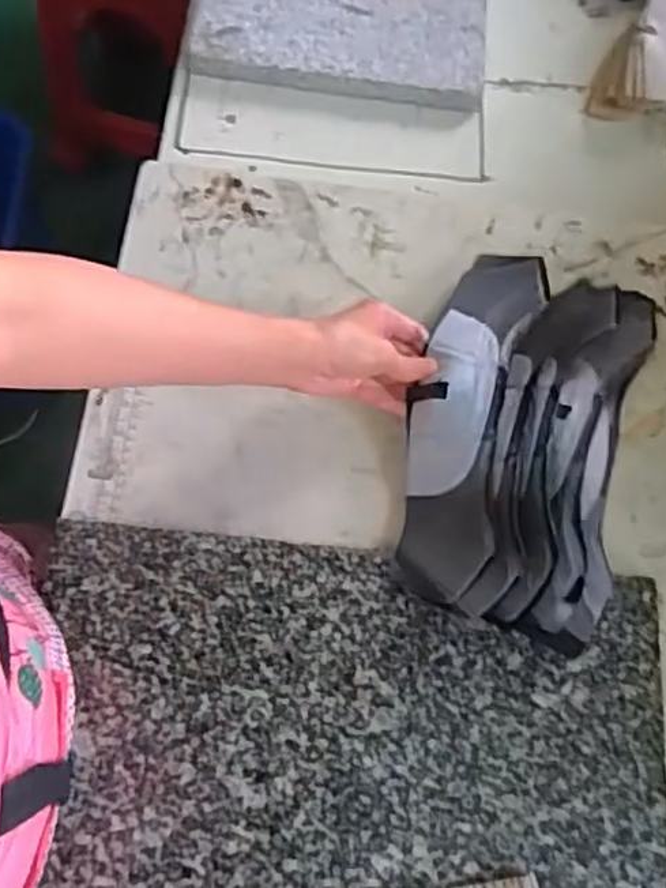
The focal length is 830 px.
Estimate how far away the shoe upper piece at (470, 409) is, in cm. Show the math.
Endpoints: (499, 254), (424, 599)
Actual size ≈ 27.3 cm
Size in the image = √((499 - 424)² + (599 - 254)²) = 353 px
Depth = focal length × actual size / size in the image = 830 × 27.3 / 353 = 64.2 cm
